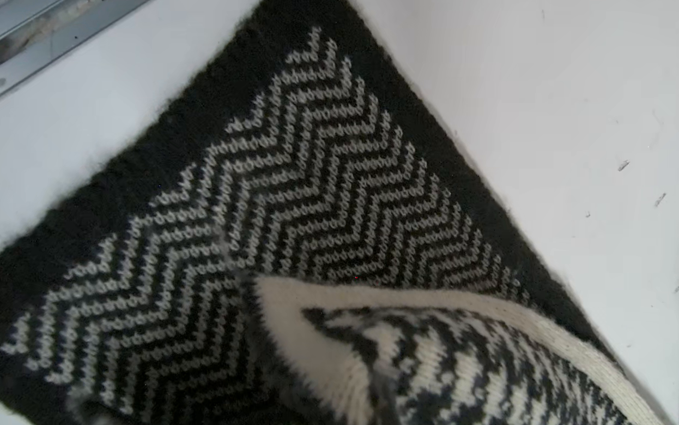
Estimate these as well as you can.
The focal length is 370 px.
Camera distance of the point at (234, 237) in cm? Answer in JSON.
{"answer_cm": 16.2}
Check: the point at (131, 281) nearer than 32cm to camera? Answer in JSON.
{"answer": true}
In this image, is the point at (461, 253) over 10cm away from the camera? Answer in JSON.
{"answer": true}
